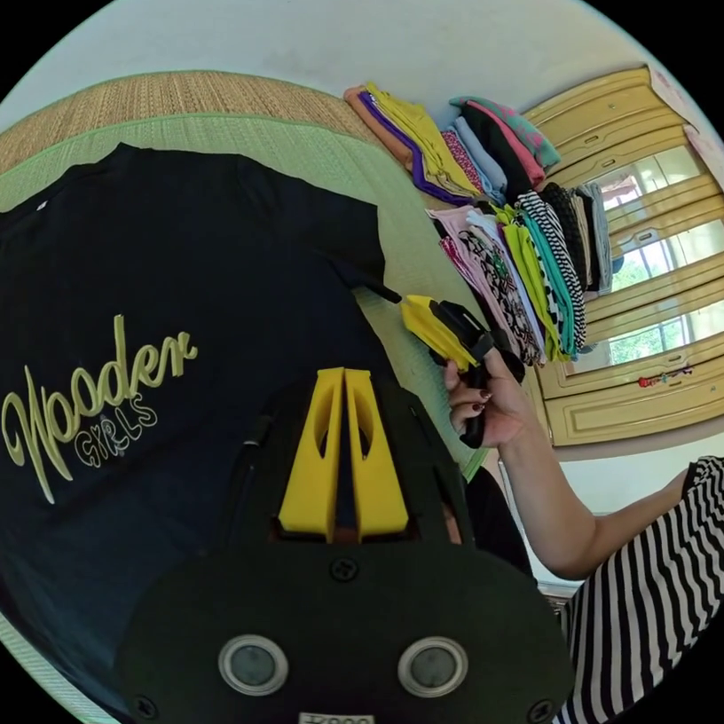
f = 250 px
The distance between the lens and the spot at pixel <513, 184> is 30.7 inches.
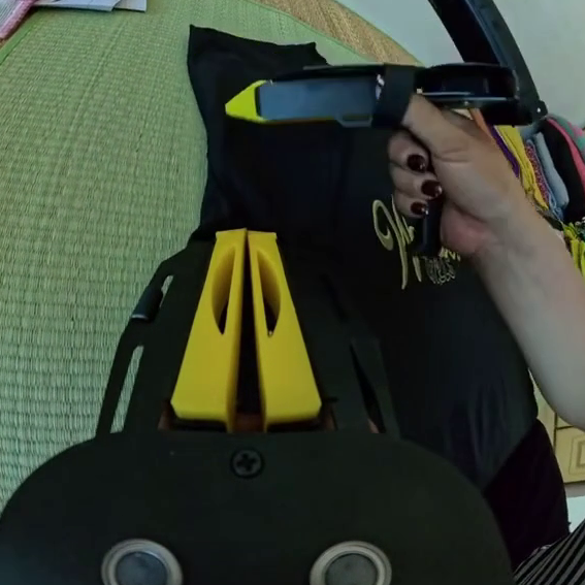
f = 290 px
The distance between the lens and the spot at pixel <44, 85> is 5.6 inches.
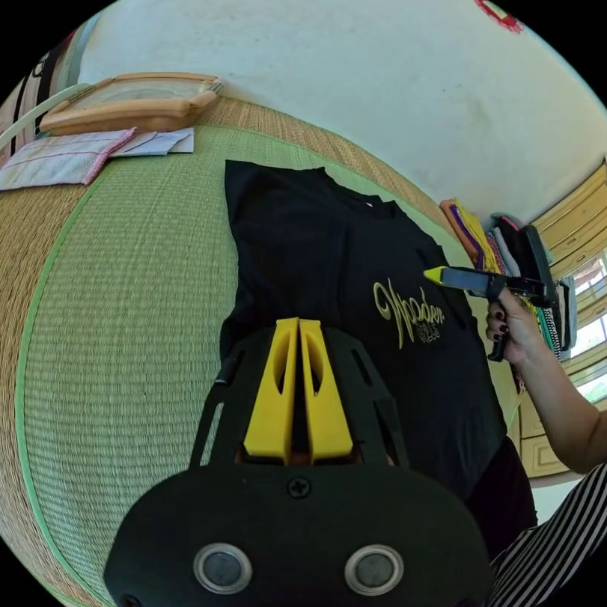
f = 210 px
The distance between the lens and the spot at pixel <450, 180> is 34.3 inches.
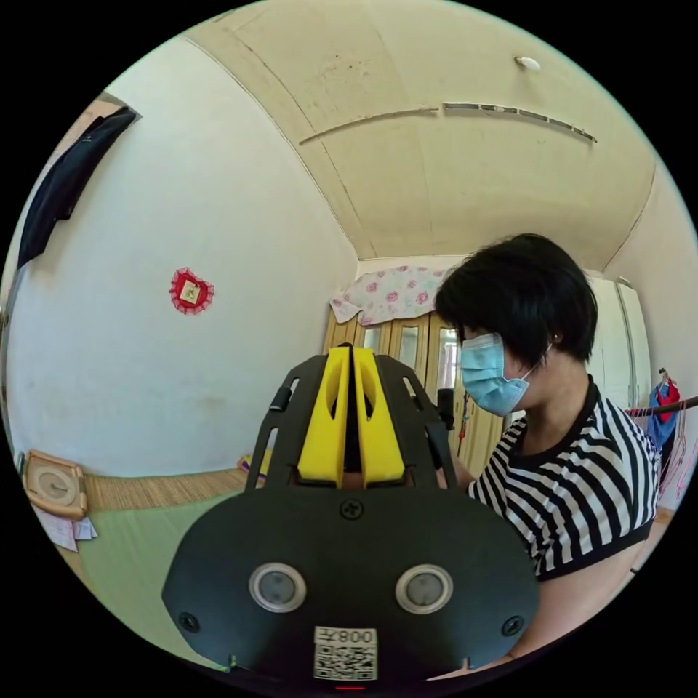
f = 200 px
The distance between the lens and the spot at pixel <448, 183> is 56.5 inches.
